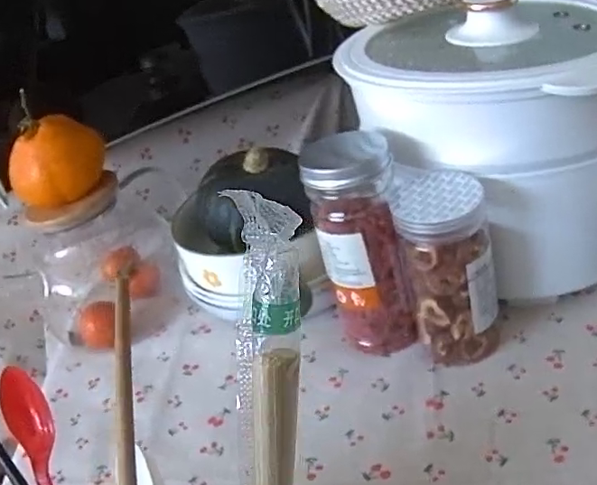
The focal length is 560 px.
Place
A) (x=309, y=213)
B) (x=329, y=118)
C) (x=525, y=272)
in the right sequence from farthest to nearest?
(x=329, y=118)
(x=309, y=213)
(x=525, y=272)

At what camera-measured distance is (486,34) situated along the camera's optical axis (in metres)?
0.45

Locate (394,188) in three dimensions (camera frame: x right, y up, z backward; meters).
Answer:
(0.060, 0.035, -0.419)

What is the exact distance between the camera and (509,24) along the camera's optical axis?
442 millimetres

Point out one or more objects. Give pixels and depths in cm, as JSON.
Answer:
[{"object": "pot", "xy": [508, 110], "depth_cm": 38.4}, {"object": "microwave", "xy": [128, 2], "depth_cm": 59.6}]

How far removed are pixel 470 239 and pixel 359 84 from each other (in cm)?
13.0

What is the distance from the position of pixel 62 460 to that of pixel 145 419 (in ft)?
0.23

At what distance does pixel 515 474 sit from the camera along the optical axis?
355 millimetres

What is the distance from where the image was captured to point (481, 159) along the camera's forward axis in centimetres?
40.8

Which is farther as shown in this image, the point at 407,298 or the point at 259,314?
the point at 407,298

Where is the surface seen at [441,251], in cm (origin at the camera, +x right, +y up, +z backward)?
(8.5, -0.4, -39.7)

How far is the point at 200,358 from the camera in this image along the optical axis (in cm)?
51.5

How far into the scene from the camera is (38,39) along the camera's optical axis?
570 mm

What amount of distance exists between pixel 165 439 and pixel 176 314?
0.15 meters

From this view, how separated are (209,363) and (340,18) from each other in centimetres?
31.3

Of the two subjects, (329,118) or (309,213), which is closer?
(309,213)

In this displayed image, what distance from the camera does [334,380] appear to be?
0.46 metres

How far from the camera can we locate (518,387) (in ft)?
1.35
